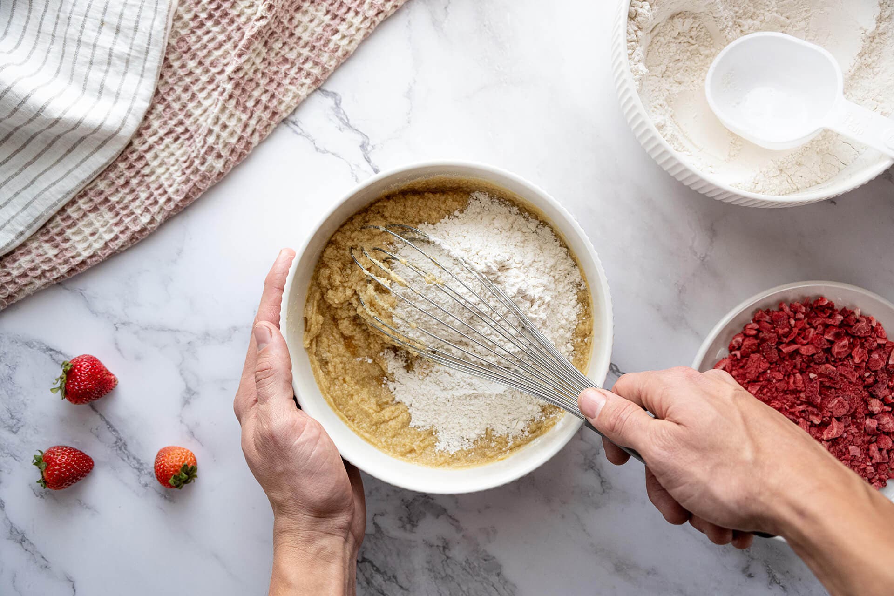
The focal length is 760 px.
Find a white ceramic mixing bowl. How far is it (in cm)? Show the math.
Pixel: (361, 446)
Opposite edges: (388, 481), (498, 170)
Size in the image = sqrt((498 - 388)**2 + (481 - 170)**2) = 330 px
Real size ~ 19.8 cm
Distance = focal length * real size / size in the image = 760 * 19.8 / 330 = 45.6 cm
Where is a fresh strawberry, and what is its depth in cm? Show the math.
Pixel: (84, 380)
Opposite edges: (50, 389), (114, 375)
Size in the image = sqrt((114 - 50)**2 + (389 - 375)**2) = 66 px
Real size ~ 4.3 cm
Distance = focal length * real size / size in the image = 760 * 4.3 / 66 = 49.5 cm
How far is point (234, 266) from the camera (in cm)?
51.2
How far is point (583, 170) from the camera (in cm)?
51.2
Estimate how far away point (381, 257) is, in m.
0.461
